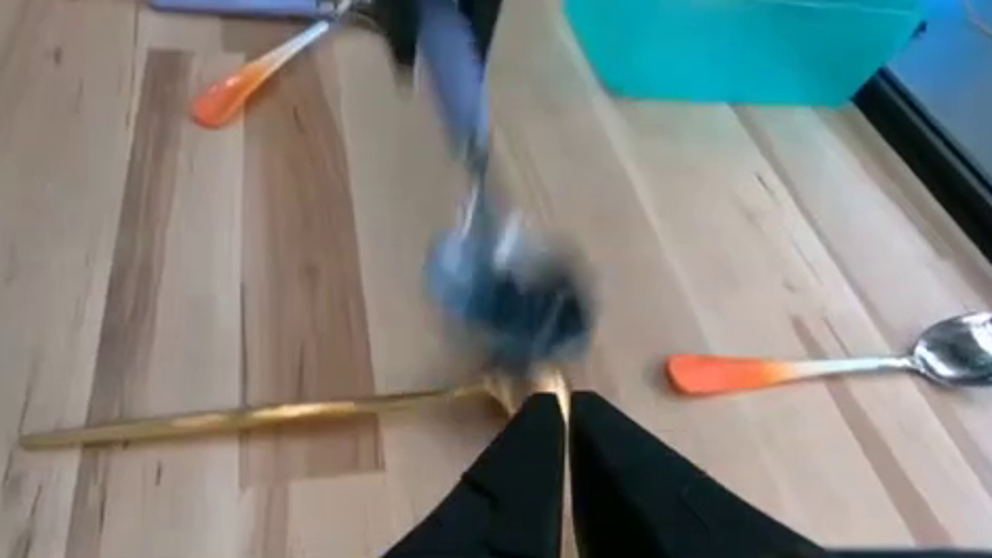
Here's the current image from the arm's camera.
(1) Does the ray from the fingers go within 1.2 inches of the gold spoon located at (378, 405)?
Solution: No.
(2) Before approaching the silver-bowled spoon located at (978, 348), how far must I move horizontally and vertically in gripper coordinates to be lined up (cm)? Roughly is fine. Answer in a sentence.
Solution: The in-plane displacement from the gripper axis to the silver-bowled spoon located at (978, 348) amounts to 19 centimetres right and 6 centimetres down.
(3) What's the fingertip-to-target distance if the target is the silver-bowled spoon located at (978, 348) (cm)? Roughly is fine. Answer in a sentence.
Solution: The distance from the fingertips to the silver-bowled spoon located at (978, 348) is 26 centimetres.
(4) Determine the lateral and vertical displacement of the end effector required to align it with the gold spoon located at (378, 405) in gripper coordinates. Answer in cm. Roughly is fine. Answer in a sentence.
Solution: The alignment correction needed for the gold spoon located at (378, 405) in the gripper's own frame is 5 centimetres left and 6 centimetres down.
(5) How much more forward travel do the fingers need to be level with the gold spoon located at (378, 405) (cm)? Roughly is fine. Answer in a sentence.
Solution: The gold spoon located at (378, 405) lies ahead of the gripper tips, along the gripper axis, by 11 centimetres.
